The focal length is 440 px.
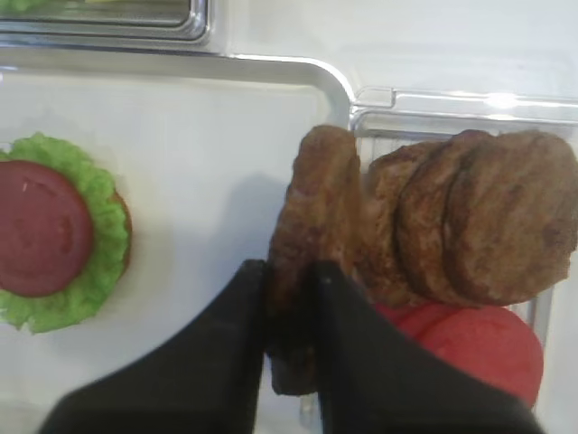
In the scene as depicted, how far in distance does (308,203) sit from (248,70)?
0.554 feet

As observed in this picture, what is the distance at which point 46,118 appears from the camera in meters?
0.288

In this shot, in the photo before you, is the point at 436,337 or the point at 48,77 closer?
the point at 436,337

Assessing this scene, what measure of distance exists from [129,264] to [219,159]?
92 mm

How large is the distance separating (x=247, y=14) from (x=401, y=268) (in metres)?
0.175

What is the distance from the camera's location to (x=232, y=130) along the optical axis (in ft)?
0.906

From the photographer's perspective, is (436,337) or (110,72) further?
(110,72)

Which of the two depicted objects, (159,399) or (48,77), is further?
(48,77)

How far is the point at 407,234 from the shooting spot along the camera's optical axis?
21.0 centimetres

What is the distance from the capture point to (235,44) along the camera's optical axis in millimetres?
268

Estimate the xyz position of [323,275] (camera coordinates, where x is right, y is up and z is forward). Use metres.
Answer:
(0.008, -0.017, 0.107)

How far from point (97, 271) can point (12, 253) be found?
5.3 cm

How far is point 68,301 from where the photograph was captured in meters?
0.274

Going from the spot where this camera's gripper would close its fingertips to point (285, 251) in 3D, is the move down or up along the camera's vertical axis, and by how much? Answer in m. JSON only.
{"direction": "up", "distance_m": 0.020}

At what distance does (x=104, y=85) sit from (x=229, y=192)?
10.4 centimetres

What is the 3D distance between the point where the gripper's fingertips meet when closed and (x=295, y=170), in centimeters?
4.3

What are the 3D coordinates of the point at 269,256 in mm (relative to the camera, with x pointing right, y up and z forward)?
(-6, -14, 117)

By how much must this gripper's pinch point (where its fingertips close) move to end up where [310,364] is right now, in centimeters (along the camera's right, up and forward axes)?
(0.6, -1.3, 0.6)

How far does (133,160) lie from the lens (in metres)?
0.285

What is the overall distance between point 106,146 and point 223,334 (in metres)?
0.241

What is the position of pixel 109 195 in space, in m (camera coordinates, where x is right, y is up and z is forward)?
(-0.110, 0.005, 0.269)

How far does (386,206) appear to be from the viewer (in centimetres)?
20.9

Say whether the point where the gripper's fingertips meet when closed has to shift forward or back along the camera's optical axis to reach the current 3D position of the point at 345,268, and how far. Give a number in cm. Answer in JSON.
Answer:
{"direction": "forward", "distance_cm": 2.2}

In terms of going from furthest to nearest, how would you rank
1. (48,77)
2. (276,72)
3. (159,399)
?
(48,77) → (276,72) → (159,399)

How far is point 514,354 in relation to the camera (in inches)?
10.07

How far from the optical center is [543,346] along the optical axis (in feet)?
0.885

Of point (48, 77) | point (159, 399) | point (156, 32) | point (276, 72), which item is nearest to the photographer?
point (159, 399)
